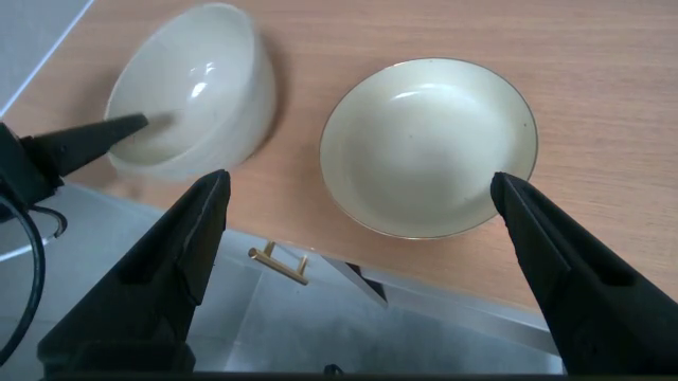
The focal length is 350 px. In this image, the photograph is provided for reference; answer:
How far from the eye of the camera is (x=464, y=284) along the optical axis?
0.24 m

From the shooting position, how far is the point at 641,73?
280 millimetres

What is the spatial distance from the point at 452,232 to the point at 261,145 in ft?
0.68

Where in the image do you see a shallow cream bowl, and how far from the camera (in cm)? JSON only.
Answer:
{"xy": [429, 143], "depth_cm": 28.9}

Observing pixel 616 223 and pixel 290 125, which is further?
pixel 290 125

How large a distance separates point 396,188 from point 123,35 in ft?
1.65

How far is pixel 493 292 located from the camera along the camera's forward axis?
23.6cm

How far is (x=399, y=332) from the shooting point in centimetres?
94.3

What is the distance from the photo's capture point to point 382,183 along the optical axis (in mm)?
286

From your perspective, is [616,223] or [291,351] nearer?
[616,223]

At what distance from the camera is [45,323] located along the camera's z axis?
54.0cm

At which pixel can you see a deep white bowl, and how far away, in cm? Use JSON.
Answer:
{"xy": [196, 95], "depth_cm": 39.8}

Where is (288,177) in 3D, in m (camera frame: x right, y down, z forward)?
(-0.047, -0.013, 0.327)

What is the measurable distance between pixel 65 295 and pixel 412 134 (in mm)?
597

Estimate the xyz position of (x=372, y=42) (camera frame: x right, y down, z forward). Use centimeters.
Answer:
(3.5, -16.0, 37.5)

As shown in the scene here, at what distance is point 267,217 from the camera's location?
0.32 metres

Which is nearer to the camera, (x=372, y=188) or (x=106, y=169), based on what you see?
(x=372, y=188)

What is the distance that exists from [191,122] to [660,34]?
449 millimetres

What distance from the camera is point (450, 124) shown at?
289mm
